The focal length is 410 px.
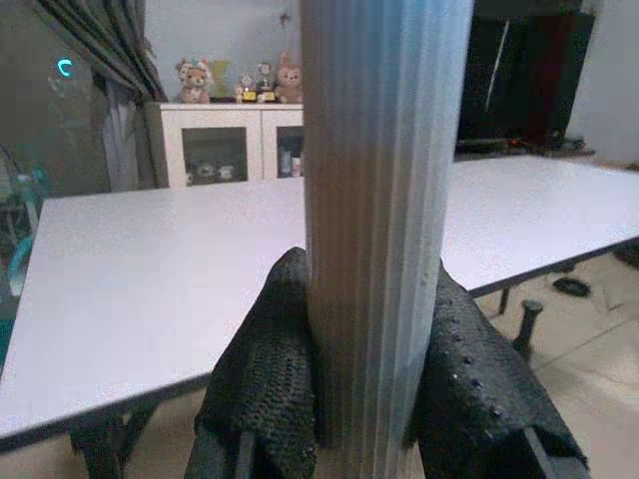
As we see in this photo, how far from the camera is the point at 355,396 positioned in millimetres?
64

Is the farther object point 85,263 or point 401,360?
point 85,263

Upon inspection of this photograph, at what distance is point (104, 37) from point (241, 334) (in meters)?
1.802

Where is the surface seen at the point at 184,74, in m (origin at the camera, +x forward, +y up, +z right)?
(1.620, 0.672, -0.553)

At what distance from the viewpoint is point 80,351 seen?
1.203ft

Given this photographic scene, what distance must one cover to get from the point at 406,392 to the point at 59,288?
0.525 metres

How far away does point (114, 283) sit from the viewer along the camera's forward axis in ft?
1.607

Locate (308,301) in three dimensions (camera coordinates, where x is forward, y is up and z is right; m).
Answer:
(0.066, -0.010, -0.002)

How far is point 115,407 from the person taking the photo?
313mm

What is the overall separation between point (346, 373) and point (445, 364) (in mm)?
15

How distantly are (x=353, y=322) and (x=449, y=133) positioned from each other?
0.031 m

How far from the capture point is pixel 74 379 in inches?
13.05

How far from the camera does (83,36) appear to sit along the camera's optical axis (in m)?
1.471

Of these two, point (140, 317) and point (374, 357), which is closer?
point (374, 357)

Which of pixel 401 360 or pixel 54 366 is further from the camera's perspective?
pixel 54 366

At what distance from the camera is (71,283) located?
0.488 m

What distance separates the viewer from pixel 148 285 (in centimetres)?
48.5
